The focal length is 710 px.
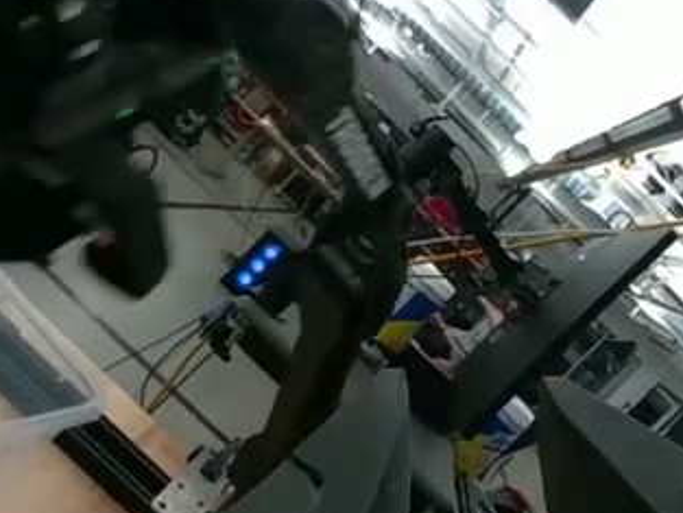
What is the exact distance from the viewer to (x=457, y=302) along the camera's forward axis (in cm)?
141.5

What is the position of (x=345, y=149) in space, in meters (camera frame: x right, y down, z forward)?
(0.004, -0.067, 0.450)

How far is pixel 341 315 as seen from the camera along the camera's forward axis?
1.845ft

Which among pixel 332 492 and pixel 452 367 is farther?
pixel 452 367

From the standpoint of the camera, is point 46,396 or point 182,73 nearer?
point 182,73

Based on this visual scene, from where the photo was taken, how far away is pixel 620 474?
0.070 metres

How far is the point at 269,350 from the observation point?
1068mm

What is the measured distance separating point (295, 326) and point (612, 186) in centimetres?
407.3

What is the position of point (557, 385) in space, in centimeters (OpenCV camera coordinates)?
(3.1, 1.8, 9.7)

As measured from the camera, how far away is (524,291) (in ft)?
4.290

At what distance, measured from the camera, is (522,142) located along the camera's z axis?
4.793 meters

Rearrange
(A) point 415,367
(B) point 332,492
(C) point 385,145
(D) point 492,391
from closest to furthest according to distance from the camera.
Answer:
(B) point 332,492 → (C) point 385,145 → (D) point 492,391 → (A) point 415,367

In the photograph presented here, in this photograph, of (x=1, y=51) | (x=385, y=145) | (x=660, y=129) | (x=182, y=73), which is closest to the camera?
(x=1, y=51)

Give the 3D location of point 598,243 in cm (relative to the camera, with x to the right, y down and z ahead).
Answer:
(46.0, -2.3, 122.0)

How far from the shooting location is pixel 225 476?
0.879 m

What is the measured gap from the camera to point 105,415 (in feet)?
2.694

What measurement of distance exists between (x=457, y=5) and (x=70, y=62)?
4829 mm

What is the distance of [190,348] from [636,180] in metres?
4.071

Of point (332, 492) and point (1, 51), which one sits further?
point (1, 51)

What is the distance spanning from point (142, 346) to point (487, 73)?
2941mm

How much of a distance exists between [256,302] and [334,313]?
57.0 cm

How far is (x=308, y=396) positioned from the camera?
624mm

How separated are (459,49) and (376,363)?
391.1 centimetres
